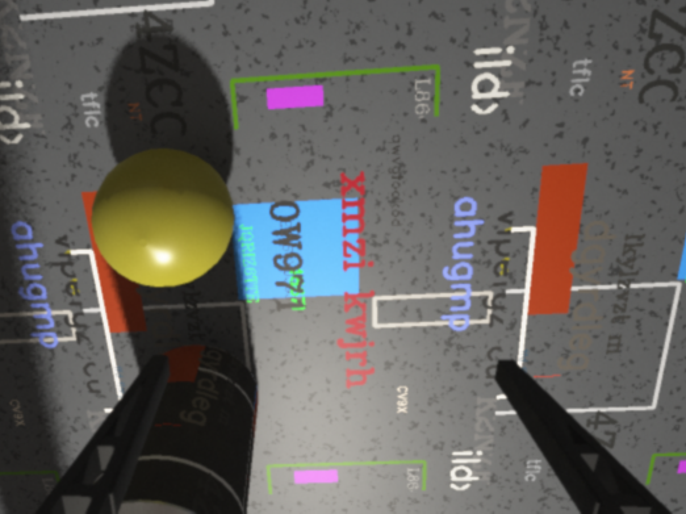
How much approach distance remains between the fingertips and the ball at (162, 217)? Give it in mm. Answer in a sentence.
The remaining forward travel before the fingers are even with the ball at (162, 217) is 77 mm.

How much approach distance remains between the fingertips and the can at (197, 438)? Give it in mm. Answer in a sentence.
The remaining forward travel before the fingers are even with the can at (197, 438) is 66 mm.

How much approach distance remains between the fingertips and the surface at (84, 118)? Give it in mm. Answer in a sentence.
The remaining forward travel before the fingers are even with the surface at (84, 118) is 142 mm.

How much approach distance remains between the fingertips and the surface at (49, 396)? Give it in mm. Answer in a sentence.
The remaining forward travel before the fingers are even with the surface at (49, 396) is 138 mm.

